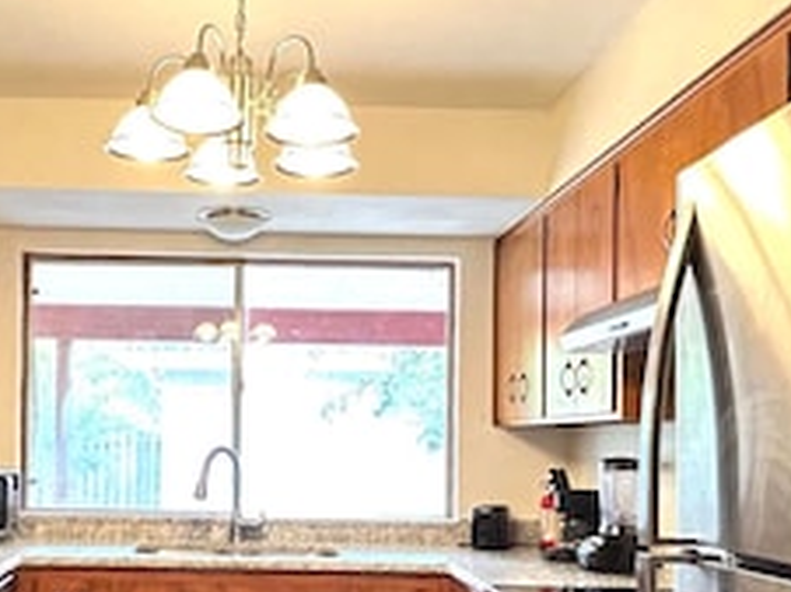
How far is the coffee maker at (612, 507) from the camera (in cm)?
348.0
